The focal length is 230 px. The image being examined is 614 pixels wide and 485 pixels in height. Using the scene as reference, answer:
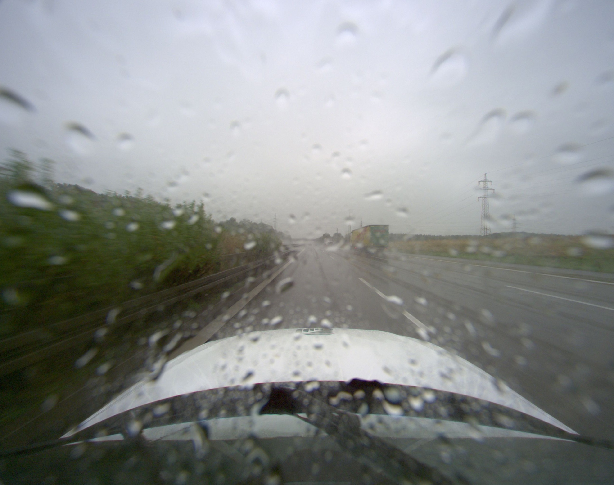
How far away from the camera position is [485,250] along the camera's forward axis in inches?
918

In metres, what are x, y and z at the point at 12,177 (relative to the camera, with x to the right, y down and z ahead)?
(-2.61, -0.55, 2.01)

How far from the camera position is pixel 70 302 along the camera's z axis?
89.9 inches

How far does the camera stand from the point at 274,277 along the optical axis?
33.6 feet

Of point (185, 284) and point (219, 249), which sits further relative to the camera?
point (219, 249)

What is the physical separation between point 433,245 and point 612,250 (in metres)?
20.9

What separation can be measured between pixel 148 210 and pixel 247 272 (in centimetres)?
607

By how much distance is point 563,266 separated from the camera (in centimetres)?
1316

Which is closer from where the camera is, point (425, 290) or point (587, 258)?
point (425, 290)

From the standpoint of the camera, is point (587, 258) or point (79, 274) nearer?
point (79, 274)

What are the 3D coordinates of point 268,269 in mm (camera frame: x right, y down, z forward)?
(-2245, 1492, 12199)

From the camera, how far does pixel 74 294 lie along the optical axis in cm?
238

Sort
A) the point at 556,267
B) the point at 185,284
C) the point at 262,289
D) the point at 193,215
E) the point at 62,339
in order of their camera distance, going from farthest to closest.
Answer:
the point at 556,267 → the point at 262,289 → the point at 193,215 → the point at 185,284 → the point at 62,339

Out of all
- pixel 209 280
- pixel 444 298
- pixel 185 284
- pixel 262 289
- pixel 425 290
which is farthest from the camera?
pixel 262 289

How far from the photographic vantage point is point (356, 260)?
29.9 m

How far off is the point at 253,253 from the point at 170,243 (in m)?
6.95

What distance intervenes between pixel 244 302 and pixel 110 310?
3.44 m

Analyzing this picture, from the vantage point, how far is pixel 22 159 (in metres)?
1.85

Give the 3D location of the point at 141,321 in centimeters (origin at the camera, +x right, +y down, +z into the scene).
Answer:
(-255, 119, 345)

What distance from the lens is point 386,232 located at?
1164 inches

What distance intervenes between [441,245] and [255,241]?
31.0 meters

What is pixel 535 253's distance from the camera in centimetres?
1805

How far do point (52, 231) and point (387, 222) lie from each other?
30.0 metres
